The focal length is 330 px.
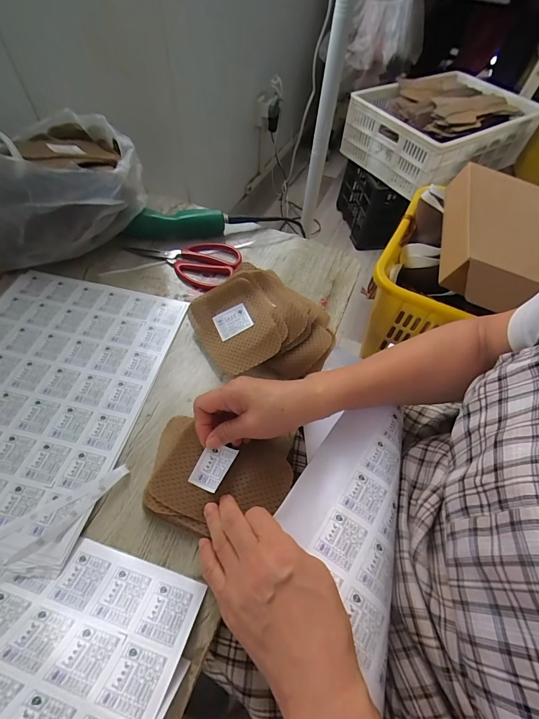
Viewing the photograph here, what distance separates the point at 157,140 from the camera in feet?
3.999

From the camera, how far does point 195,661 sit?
0.272 m

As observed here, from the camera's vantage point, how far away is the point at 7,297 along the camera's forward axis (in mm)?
484

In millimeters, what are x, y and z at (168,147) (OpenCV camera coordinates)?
(-378, -797, 1252)

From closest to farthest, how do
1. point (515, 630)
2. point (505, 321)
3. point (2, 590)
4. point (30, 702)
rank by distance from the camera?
point (515, 630), point (30, 702), point (2, 590), point (505, 321)

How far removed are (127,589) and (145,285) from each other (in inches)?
15.31

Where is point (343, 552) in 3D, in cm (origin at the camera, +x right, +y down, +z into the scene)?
(6.3, 16.5, 28.5)

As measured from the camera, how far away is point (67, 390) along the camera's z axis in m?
0.403

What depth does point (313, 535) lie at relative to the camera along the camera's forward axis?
0.298 m

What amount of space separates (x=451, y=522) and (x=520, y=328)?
0.185 meters

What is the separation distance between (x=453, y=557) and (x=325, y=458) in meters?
0.136

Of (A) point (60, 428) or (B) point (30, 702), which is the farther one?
(A) point (60, 428)

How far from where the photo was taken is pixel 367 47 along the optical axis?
1615 millimetres

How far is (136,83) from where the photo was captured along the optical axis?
0.975 meters

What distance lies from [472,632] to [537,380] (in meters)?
0.169

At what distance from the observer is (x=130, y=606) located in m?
0.280

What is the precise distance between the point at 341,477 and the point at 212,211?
0.473 meters

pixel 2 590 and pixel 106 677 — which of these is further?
pixel 2 590

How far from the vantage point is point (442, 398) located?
0.370 meters

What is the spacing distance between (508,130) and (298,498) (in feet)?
5.151

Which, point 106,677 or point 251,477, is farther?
point 251,477

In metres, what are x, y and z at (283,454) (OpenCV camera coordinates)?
(0.015, 0.103, 0.362)

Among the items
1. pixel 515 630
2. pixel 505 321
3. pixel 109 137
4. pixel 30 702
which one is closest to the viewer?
pixel 515 630
